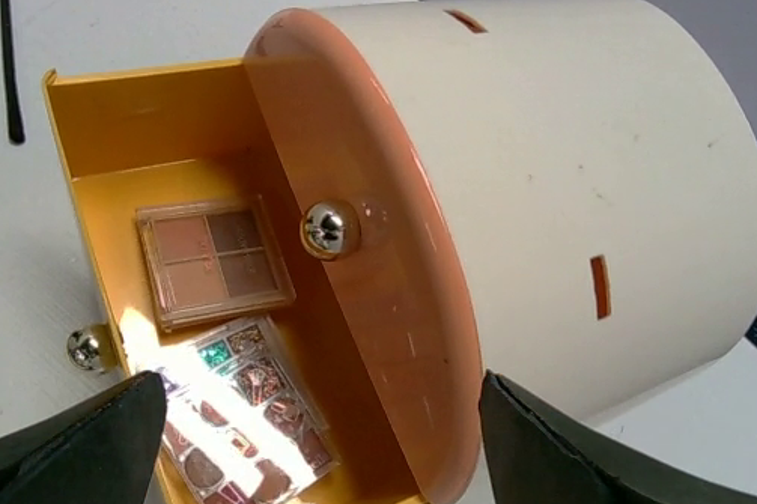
1. which way to nudge the arm for the palette at pixel <214, 261>, left or right
Tell me briefly.
That's left.
